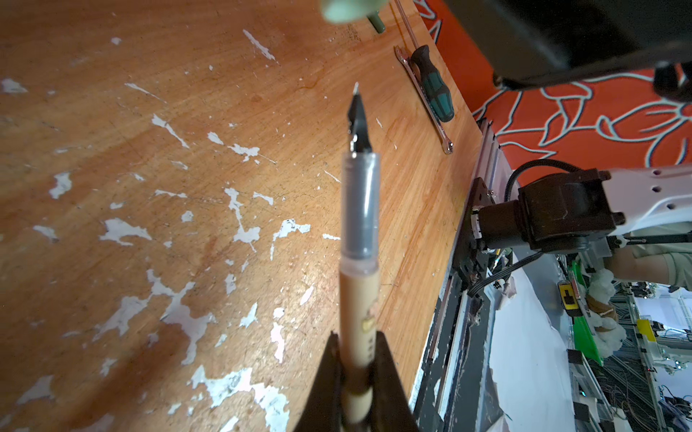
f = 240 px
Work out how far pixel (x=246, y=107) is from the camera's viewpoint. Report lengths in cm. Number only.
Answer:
17.9
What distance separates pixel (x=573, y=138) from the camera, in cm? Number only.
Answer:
52.1
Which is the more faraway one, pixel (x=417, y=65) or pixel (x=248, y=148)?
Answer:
pixel (x=417, y=65)
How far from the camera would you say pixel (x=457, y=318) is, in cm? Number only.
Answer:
30.4
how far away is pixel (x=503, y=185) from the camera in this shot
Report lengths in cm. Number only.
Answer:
53.0
